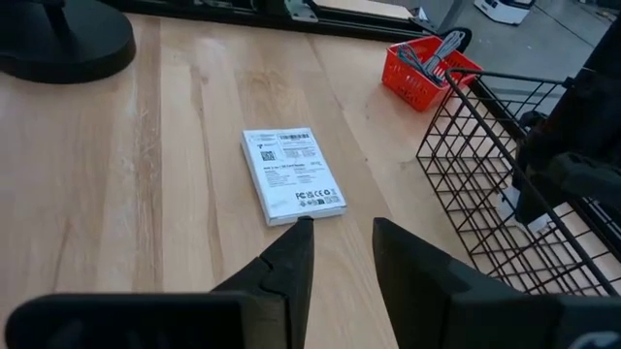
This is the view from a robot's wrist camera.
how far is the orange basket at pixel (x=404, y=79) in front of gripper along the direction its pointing 41.8 cm.
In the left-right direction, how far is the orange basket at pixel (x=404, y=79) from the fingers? 13.3 cm right.
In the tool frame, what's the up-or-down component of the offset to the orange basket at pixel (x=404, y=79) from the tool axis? 2.4 cm up.
